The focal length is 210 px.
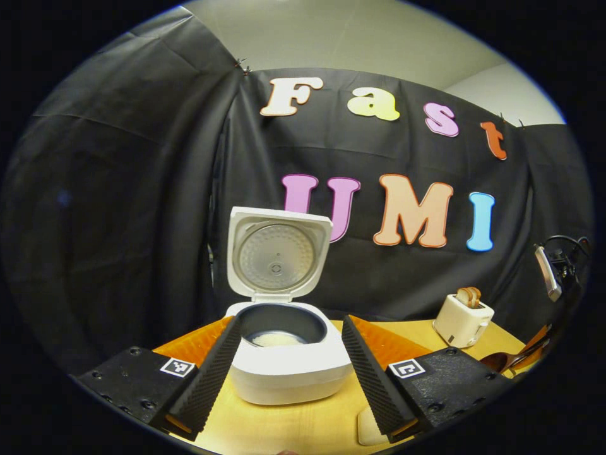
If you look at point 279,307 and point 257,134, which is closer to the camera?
point 279,307

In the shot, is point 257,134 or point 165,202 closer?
point 165,202

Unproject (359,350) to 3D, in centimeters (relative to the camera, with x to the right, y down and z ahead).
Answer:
(3.4, 8.2, 9.5)

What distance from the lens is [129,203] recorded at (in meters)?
0.385

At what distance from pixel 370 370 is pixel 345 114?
92.9 cm

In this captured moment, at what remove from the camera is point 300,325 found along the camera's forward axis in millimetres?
450

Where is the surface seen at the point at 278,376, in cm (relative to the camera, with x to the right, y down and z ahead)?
(-3.1, 23.2, 20.3)

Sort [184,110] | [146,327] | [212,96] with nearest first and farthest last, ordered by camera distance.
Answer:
1. [146,327]
2. [184,110]
3. [212,96]

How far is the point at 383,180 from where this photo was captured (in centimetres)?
70.7

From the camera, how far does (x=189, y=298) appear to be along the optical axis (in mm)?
643

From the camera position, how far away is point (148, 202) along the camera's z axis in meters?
0.459

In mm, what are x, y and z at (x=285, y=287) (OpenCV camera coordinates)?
(-44, 172, 484)

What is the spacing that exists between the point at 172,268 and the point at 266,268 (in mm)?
392

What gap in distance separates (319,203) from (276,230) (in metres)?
0.384

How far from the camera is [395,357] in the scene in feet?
0.255

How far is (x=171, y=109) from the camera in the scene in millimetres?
436

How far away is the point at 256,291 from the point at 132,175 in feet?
1.584

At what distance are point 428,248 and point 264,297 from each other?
25.98 inches

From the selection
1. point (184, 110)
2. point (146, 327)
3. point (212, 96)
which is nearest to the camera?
point (146, 327)

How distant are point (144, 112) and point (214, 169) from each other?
16.68 inches

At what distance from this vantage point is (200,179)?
0.673m

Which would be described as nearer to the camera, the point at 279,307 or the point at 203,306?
the point at 279,307

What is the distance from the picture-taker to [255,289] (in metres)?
0.465
